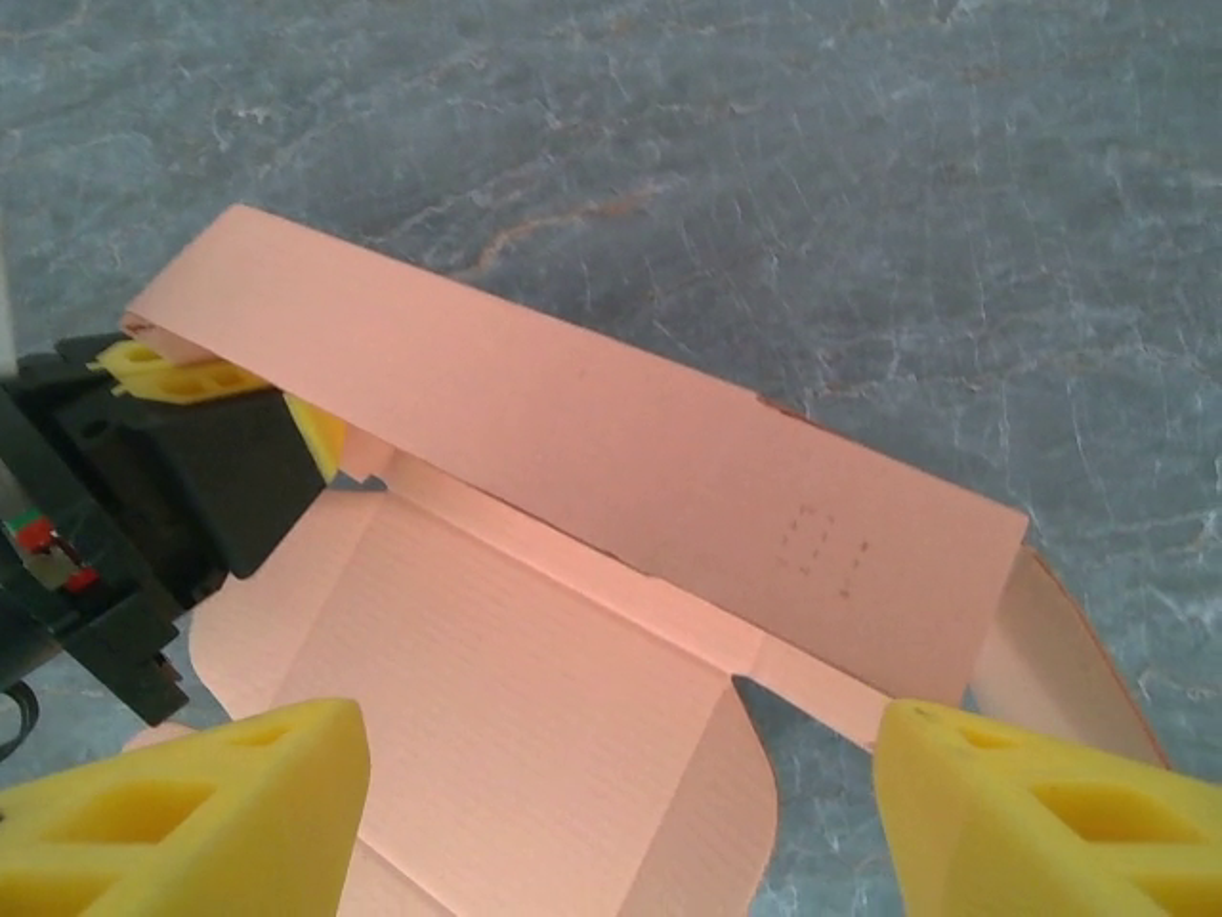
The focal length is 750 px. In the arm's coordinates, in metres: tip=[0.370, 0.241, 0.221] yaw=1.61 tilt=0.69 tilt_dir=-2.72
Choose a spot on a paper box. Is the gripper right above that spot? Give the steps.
Paper box: pixel (604, 533)
Going straight down, the gripper lands at: (754, 650)
Gap right in the image ~ -0.010 m
Gap up in the image ~ 0.026 m
Image right, in the arm's axes = (cos(yaw), sin(yaw)) = (cos(1.61), sin(1.61)) = (-0.039, 0.999)
Image up, in the arm's axes = (-sin(yaw), cos(yaw)) = (-0.999, -0.039)
Move = gap right * image right + gap up * image up = -0.010 * (-0.039, 0.999) + 0.026 * (-0.999, -0.039) = (-0.026, -0.011) m
New position = tip + move = (0.370, 0.241) + (-0.026, -0.011) = (0.344, 0.230) m
Length of the move = sqrt((-0.026)**2 + (-0.011)**2) = 0.028 m
Lined up (within 0.02 m)? 0.028 >= 0.02, so no
